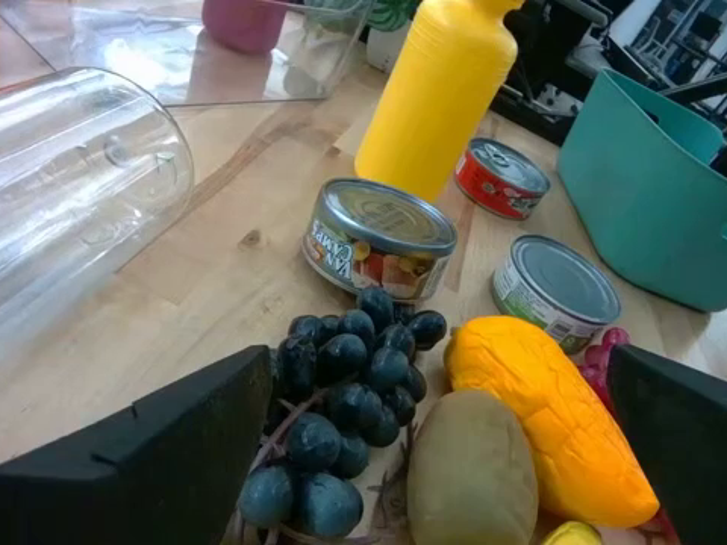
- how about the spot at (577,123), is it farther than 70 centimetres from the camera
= no
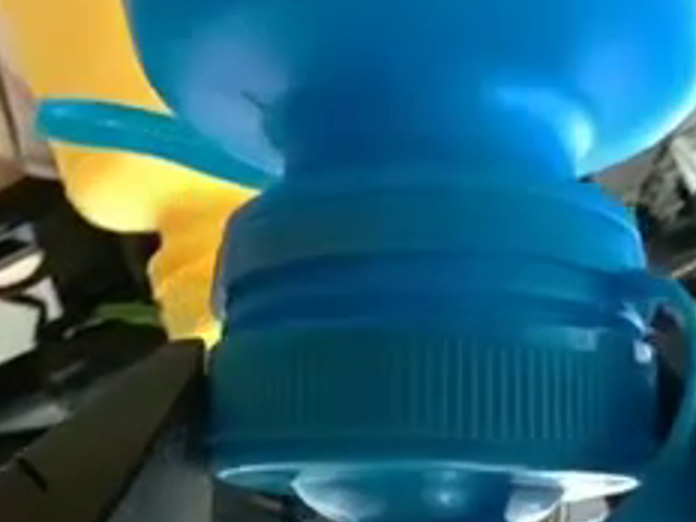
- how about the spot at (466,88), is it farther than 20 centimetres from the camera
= no
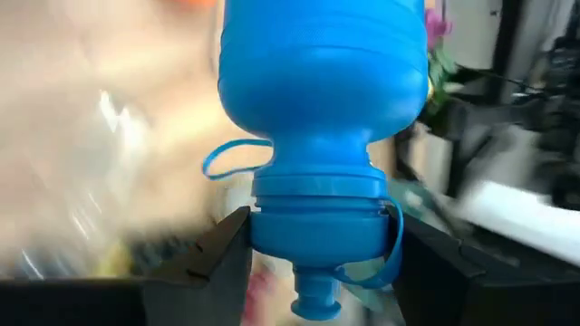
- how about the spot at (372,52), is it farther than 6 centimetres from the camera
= yes
